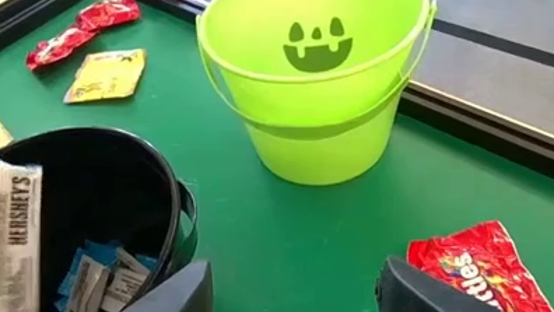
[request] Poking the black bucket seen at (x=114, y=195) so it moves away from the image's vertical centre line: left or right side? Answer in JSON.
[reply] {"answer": "right"}
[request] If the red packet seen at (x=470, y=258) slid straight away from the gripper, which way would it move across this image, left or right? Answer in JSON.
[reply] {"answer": "right"}
